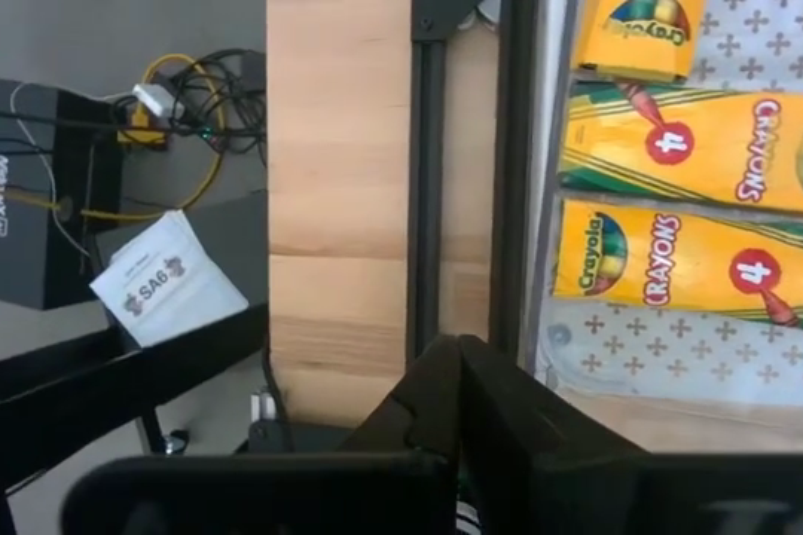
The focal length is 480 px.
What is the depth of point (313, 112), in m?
0.340
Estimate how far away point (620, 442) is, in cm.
6.1
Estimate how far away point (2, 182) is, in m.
1.175
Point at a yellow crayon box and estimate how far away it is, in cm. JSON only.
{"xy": [760, 272], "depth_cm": 16.9}
